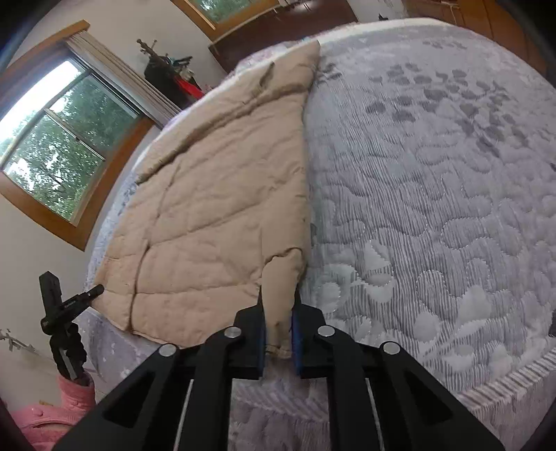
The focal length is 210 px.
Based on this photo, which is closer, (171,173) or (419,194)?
(419,194)

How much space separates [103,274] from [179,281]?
0.320 metres

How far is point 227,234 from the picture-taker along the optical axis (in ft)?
0.596

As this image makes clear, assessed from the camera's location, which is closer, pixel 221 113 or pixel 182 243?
pixel 182 243

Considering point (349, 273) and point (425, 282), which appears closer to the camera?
point (425, 282)

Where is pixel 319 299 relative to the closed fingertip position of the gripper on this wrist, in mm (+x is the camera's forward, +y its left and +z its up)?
(3, -25, -5)

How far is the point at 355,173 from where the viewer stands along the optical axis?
6.08 inches

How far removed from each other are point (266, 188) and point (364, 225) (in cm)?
8.7

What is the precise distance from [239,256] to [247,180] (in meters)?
0.079

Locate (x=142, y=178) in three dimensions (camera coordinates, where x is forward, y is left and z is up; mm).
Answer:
(436, 335, 144)

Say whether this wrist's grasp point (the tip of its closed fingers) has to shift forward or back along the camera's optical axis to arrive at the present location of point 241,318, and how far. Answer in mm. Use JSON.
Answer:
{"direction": "back", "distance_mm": 38}

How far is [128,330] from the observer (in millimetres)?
211

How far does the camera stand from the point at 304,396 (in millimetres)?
105

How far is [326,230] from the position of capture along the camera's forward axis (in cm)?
15.0

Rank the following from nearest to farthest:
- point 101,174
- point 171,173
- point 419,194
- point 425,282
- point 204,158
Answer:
point 425,282 → point 419,194 → point 204,158 → point 171,173 → point 101,174

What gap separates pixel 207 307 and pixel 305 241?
96 mm

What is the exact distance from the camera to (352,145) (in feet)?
0.548

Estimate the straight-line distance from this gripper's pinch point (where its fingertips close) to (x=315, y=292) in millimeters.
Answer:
24

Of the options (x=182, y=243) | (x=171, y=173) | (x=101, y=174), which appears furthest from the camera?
(x=101, y=174)

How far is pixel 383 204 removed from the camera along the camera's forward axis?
0.432 ft

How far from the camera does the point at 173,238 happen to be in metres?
0.230

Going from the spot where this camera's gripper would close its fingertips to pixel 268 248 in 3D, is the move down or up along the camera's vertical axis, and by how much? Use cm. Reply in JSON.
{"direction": "up", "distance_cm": 2.9}

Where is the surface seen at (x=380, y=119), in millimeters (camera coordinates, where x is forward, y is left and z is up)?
(163, -96, 111)

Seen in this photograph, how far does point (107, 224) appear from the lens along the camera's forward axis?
0.622m

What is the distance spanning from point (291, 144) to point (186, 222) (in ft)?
0.469

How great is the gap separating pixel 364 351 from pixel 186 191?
26.9cm

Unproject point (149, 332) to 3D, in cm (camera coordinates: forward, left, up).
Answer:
(18.6, 14.2, -10.6)
